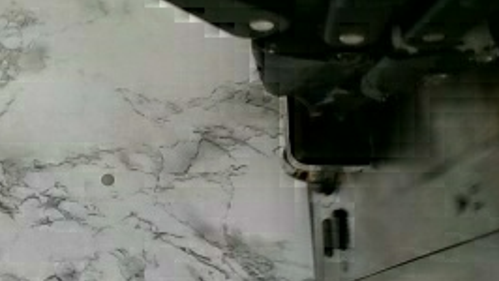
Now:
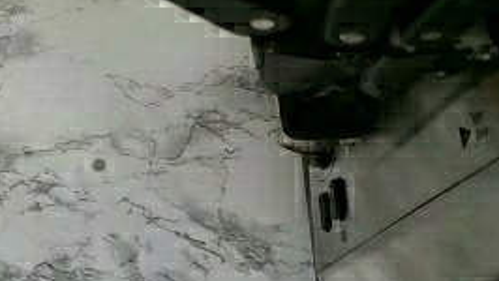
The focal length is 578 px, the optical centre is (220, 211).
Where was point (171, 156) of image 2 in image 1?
[178, 171]
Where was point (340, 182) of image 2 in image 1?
[342, 213]
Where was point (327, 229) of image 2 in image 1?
[328, 256]
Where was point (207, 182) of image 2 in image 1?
[213, 198]
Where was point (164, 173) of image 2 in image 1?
[171, 188]
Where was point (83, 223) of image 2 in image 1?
[91, 238]
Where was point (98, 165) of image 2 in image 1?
[107, 180]
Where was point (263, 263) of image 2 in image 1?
[266, 279]
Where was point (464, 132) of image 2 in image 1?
[463, 200]
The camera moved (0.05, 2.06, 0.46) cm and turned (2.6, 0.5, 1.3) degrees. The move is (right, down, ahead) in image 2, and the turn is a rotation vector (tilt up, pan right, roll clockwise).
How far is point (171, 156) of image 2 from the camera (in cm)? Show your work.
Same point in image 1: (178, 171)
Lens distortion: small
Corrected for the turn = (178, 171) rotated by (-2.6, -0.5, -1.3) degrees = (172, 198)
Shift in y = 198 - 156 = 42 px
Pixels from centre = 198 - 211 = -13 px
Depth = (focal length * move down - pixels from centre * move ahead) / shift = (578 * 2.06 - (-13) * 0.46) / 42 = (1190.68 - (-5.98)) / 42 = 1196.66 / 42 = 28.5 cm
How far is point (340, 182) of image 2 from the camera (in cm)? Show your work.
Same point in image 1: (342, 213)
Lens distortion: small
Corrected for the turn = (342, 213) rotated by (-2.6, -0.5, -1.3) degrees = (337, 237)
Shift in y = 237 - 182 = 55 px
Pixels from centre = 237 - 211 = 26 px
Depth = (focal length * move down - pixels from centre * move ahead) / shift = (578 * 2.06 - 26 * 0.46) / 55 = (1190.68 - 11.96) / 55 = 1178.72 / 55 = 21.4 cm
